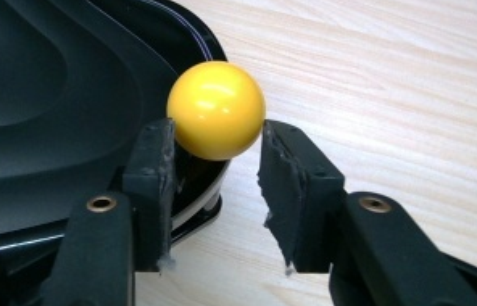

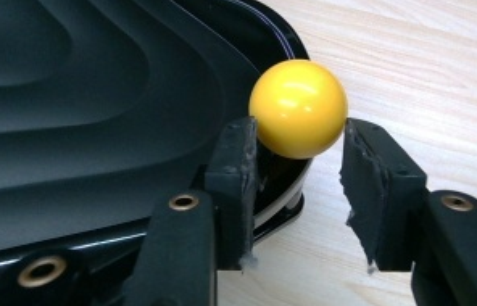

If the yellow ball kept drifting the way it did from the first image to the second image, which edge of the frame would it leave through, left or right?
right
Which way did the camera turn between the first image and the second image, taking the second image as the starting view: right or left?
right
